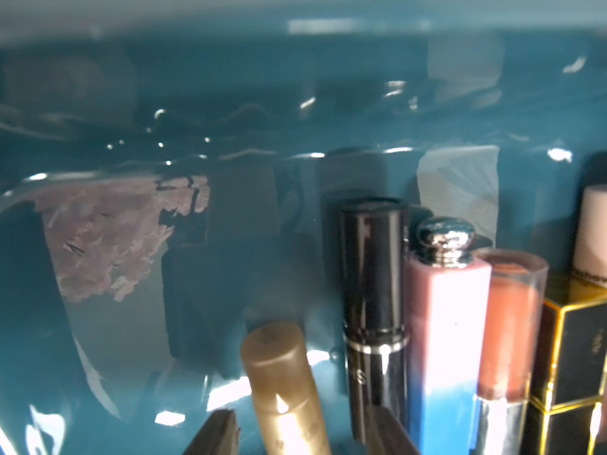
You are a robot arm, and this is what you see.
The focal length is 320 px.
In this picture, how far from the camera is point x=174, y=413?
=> ~10.5 cm
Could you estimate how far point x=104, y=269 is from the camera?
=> ~9.0 cm
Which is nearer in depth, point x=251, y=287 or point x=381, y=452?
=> point x=381, y=452
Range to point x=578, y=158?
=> ~10.9 cm
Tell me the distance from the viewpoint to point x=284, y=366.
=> ~9.0 cm
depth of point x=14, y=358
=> ~9.0 cm
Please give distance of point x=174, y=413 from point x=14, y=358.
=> ~4.8 cm
